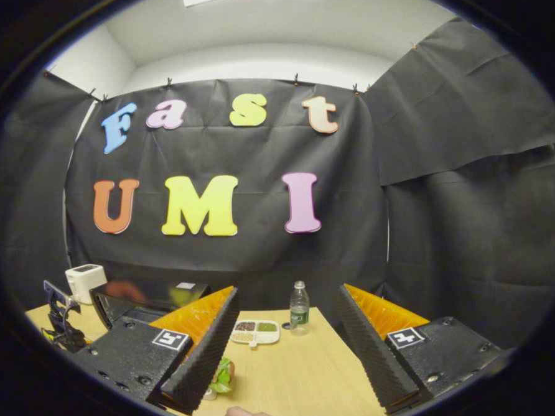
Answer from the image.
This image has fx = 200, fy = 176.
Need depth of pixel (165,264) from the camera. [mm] 780
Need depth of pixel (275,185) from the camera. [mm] 935
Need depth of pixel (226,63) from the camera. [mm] 1077
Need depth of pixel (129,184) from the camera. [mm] 789
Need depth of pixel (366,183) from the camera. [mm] 992
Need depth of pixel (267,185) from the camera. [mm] 929
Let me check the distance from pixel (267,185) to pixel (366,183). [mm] 528
